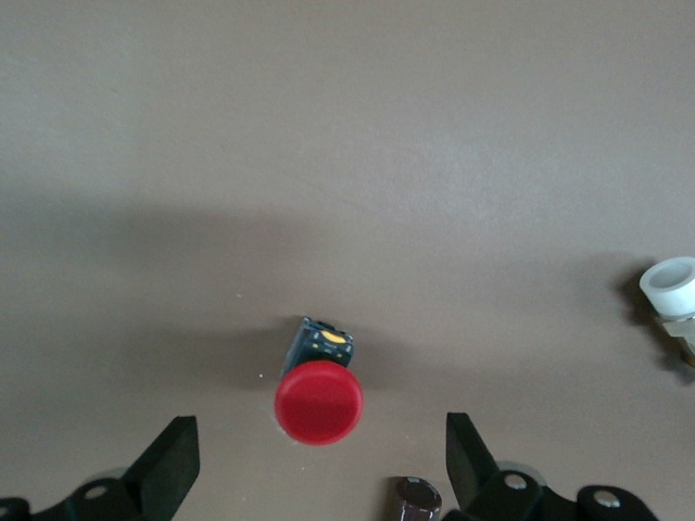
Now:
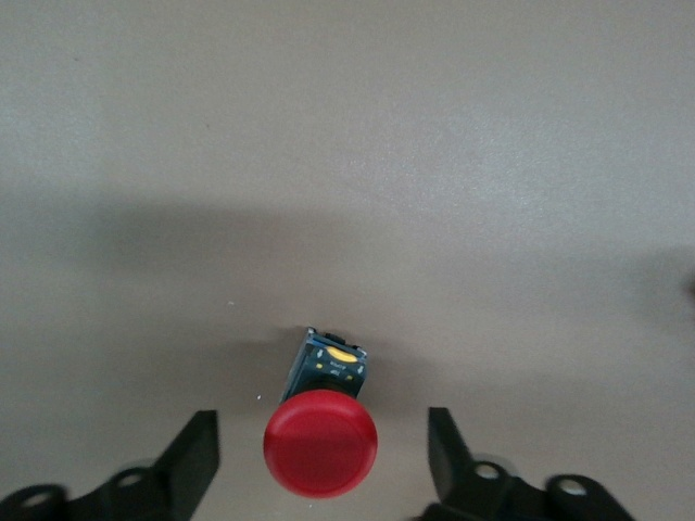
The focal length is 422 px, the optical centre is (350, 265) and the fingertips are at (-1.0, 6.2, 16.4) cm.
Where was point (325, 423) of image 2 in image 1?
[323, 385]
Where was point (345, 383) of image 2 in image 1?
[337, 359]
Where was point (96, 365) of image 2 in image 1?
[122, 348]
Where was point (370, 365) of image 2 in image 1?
[356, 347]
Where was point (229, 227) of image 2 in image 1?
[238, 232]
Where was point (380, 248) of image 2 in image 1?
[364, 251]
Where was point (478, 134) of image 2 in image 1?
[446, 158]
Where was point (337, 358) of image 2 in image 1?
[329, 340]
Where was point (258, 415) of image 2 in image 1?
[262, 389]
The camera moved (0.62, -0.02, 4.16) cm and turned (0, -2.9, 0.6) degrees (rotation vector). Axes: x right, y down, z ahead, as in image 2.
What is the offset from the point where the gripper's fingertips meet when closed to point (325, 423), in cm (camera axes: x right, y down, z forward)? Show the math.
In image 1: (323, 385)
Lens distortion: small
With the camera's turn undone = (323, 385) rotated by (0, 2.9, -0.6) degrees = (346, 385)
Disparity in y = 385 - 423 = -38 px
Pixels from centre = 385 - 265 = 120 px
Depth = (focal length × move down - pixels from centre × move ahead) / disparity = (422 × (-0.02) - 120 × 4.16) / (-38) = (-8.44 - 499.2) / (-38) = -507.64 / (-38) = 13.4 cm
Right of the camera = (x - centre x) × depth / focal length = (325 - 350) × 13.4 / 422 = -0.8 cm
Down from the camera = (y - centre y) × depth / focal length = (423 - 265) × 13.4 / 422 = 5.0 cm
From the fingertips = (right, down, depth) - fingertips = (-0.8, 5.0, 13.4) - (-1.0, 6.2, 16.4) = (0.2, -1.2, -3.0) cm
Between the fingers? maybe
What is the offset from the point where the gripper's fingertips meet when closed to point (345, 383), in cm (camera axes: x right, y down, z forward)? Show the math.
In image 1: (337, 359)
Lens distortion: small
With the camera's turn undone = (337, 359) rotated by (0, 2.9, -0.6) degrees = (359, 359)
Disparity in y = 359 - 383 = -24 px
Pixels from centre = 359 - 265 = 94 px
Depth = (focal length × move down - pixels from centre × move ahead) / disparity = (422 × (-0.02) - 94 × 4.16) / (-24) = (-8.44 - 391.04) / (-24) = -399.48 / (-24) = 16.6 cm
Right of the camera = (x - centre x) × depth / focal length = (345 - 350) × 16.6 / 422 = -0.2 cm
Down from the camera = (y - centre y) × depth / focal length = (383 - 265) × 16.6 / 422 = 4.6 cm
From the fingertips = (right, down, depth) - fingertips = (-0.2, 4.6, 16.6) - (-1.0, 6.2, 16.4) = (0.8, -1.6, 0.2) cm
Between the fingers? maybe
